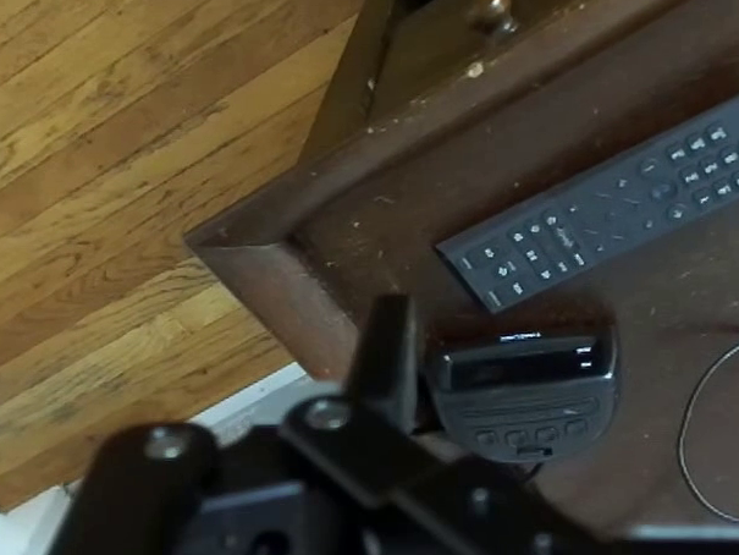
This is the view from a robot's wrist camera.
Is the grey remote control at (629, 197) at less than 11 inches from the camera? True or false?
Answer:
False.
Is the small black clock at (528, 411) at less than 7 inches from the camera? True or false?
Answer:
False.
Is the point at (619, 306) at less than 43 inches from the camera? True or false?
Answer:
True.
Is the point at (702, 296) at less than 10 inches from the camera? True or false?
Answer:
False.
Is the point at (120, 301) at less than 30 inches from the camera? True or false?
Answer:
False.
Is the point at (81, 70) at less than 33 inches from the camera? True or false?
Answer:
False.
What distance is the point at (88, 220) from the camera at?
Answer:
About 51.5 inches.
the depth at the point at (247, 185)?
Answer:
About 48.3 inches.
